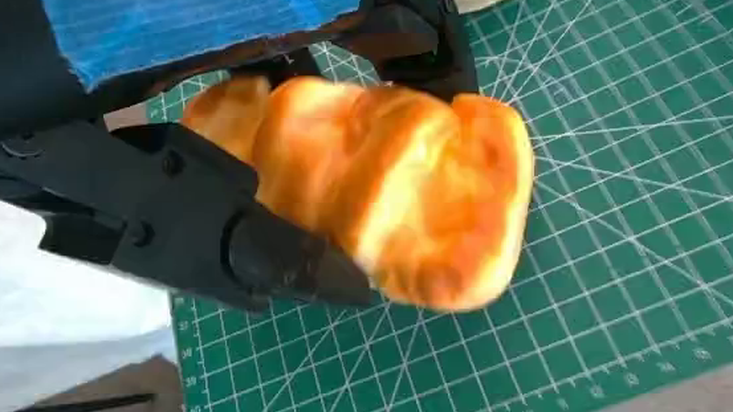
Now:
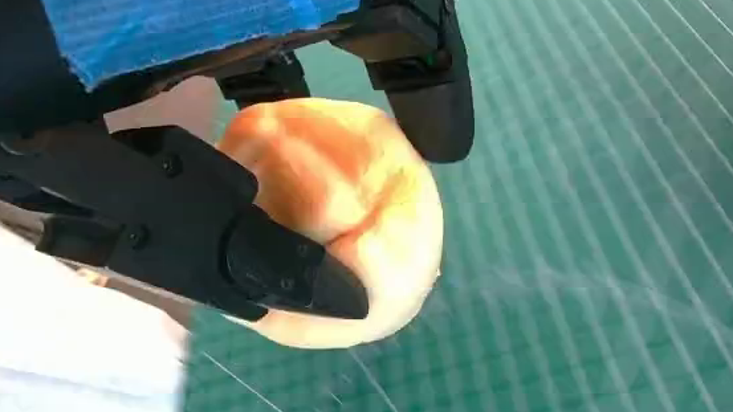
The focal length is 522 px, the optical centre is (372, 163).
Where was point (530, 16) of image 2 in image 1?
out of view
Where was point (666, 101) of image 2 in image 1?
out of view
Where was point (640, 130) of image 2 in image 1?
out of view
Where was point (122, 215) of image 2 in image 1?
on the gripper
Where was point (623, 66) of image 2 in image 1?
out of view
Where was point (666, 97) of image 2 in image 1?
out of view
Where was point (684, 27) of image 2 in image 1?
out of view
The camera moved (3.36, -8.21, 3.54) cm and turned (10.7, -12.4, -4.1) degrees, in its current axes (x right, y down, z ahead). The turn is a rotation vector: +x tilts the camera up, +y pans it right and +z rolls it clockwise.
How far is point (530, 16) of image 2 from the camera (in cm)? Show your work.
Match in image 1: out of view, so can't triangulate
Depth: about 25.2 cm
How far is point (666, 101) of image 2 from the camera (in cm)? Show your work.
Match in image 1: out of view, so can't triangulate
Depth: about 19.2 cm
